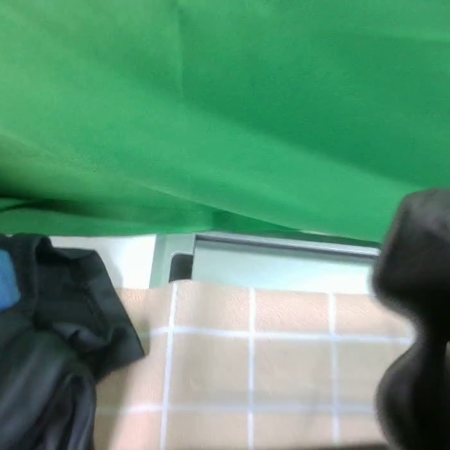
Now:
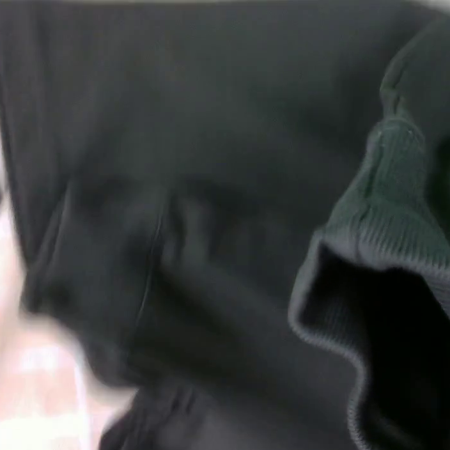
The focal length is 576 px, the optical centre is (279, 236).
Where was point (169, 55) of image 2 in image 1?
out of view
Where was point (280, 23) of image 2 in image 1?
out of view
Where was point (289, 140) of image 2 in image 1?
out of view
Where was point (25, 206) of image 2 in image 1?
out of view
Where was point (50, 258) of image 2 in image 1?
out of view
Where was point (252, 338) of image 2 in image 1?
out of view
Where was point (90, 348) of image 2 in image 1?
out of view
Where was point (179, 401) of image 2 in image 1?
out of view
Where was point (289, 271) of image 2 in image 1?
out of view
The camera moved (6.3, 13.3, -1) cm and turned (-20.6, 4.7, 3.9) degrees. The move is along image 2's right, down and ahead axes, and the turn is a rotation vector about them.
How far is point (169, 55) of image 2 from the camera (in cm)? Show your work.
Same point in image 1: out of view, so can't triangulate
Depth ≈ 33.8 cm
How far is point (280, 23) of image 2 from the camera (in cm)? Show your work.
Same point in image 1: out of view, so can't triangulate
Depth ≈ 35.2 cm
